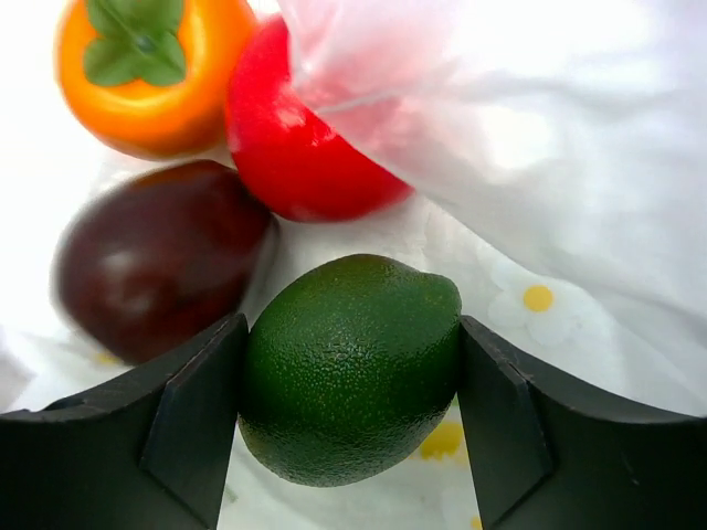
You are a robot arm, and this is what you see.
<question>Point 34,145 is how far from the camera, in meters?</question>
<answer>0.252 meters</answer>
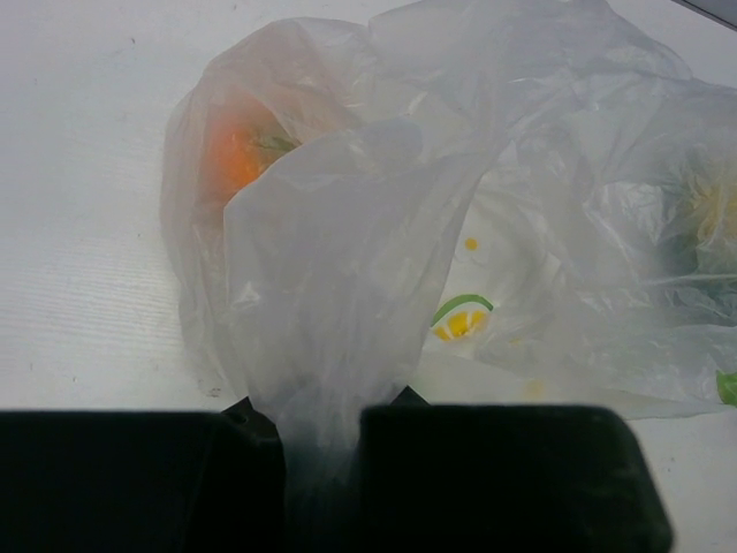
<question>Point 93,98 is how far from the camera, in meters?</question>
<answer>0.322 meters</answer>
